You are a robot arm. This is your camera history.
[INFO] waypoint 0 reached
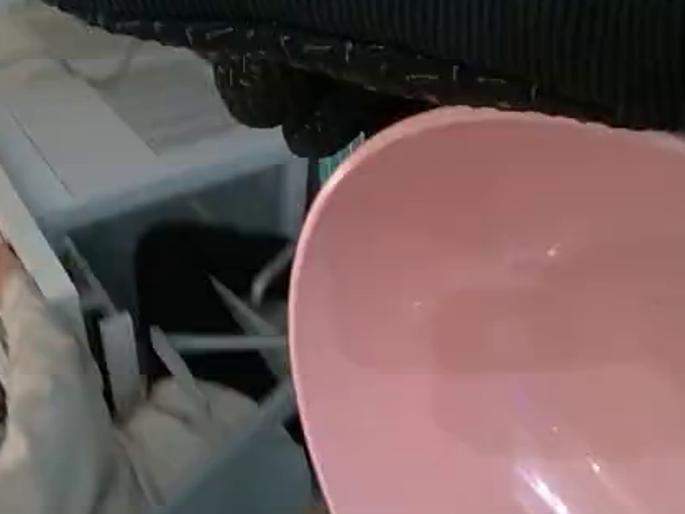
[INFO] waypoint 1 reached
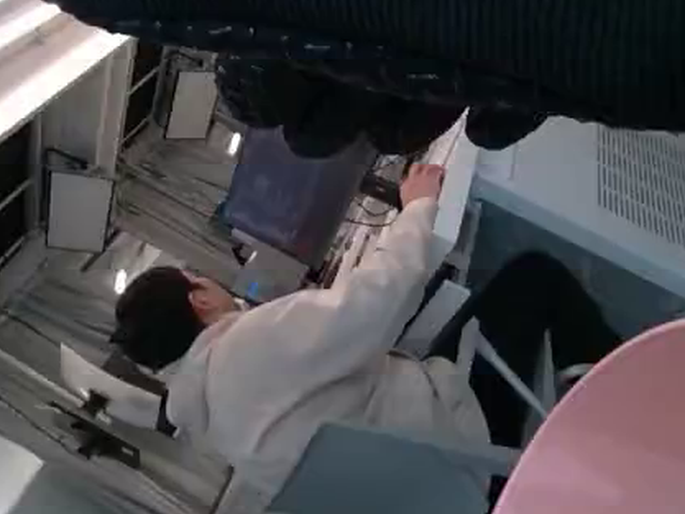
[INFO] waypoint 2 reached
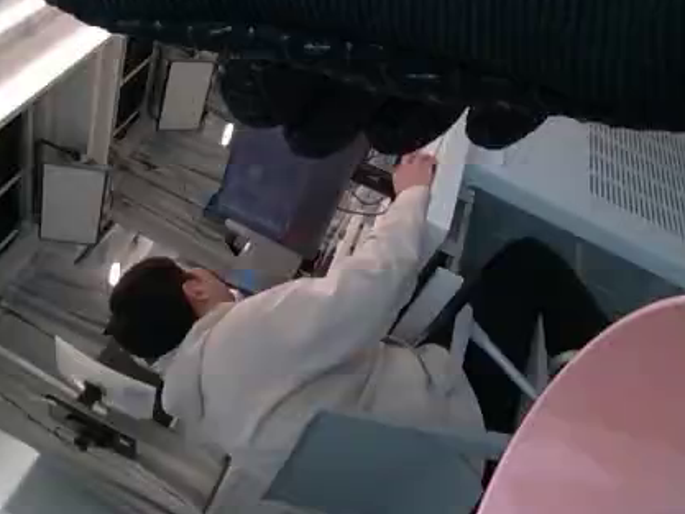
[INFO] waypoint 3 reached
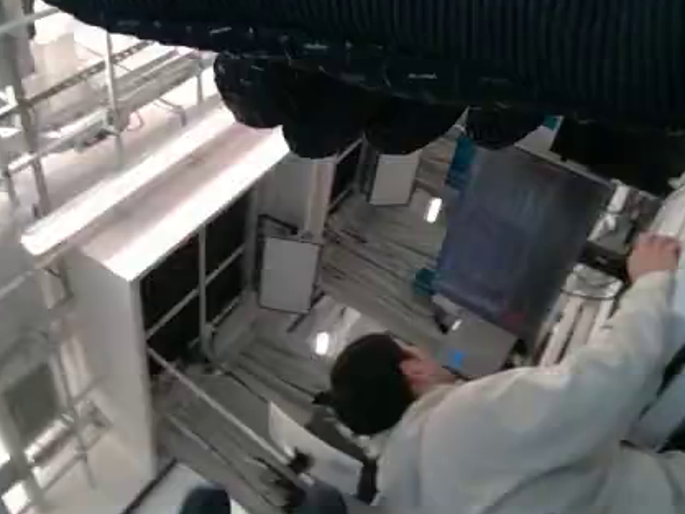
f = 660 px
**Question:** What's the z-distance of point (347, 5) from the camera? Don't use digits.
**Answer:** seven centimetres

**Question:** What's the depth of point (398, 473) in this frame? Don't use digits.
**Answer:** one hundred seven centimetres

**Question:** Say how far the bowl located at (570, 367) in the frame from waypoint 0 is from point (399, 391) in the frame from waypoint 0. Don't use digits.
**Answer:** four centimetres

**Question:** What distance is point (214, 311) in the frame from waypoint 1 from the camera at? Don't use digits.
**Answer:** one hundred twenty-eight centimetres

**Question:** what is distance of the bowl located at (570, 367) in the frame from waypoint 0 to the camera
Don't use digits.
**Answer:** fourteen centimetres

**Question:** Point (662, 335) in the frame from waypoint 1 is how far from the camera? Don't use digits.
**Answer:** twenty-one centimetres

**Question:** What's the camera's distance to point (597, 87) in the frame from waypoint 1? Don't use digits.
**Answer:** seven centimetres

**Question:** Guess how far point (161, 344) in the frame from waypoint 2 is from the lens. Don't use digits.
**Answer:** one hundred twenty-seven centimetres

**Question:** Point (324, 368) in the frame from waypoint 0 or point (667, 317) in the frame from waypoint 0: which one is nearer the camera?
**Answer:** point (667, 317) in the frame from waypoint 0

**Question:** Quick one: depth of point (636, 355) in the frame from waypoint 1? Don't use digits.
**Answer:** twenty-two centimetres

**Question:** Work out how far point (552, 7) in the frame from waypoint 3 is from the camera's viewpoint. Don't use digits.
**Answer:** six centimetres

